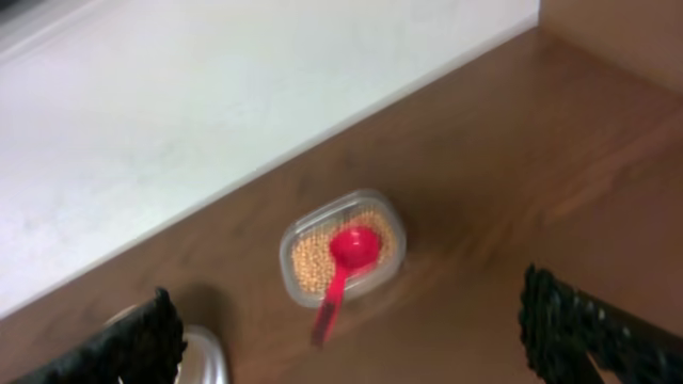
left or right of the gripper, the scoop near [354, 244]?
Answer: Going by the photo, right.
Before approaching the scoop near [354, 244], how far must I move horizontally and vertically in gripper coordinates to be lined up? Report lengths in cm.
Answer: It's 1.9 cm right and 18.1 cm down in the gripper's frame.
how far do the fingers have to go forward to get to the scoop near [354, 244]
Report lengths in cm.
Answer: 31.1 cm along the approach axis.
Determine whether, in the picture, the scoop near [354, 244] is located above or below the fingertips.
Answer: In the picture, the scoop near [354, 244] is above the fingertips.
